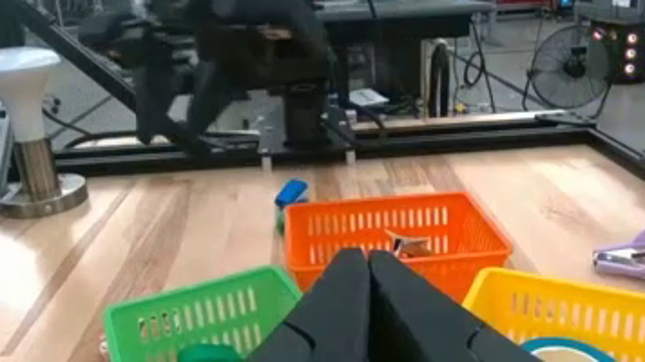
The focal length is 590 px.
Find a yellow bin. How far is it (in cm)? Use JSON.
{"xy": [638, 324], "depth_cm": 32.7}
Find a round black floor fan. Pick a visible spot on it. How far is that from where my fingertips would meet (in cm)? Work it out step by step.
Where the fingertips would meet: at (368, 273), depth ~ 10.9 cm
Round black floor fan: at (569, 73), depth ~ 341.5 cm
Forward = object depth - fingertip depth = 341.5 - 10.9 = 330.6 cm
Right of the fingertips ~ 149.9 cm
Down from the fingertips ~ -60.4 cm
Distance = sqrt(forward**2 + right**2 + down**2) = sqrt(330.6**2 + 149.9**2 + (-60.4)**2) = 368.0 cm
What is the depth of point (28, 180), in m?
0.66
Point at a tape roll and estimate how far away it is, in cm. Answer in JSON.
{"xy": [573, 357], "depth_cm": 33.1}
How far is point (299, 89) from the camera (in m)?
0.75
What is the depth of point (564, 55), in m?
3.40
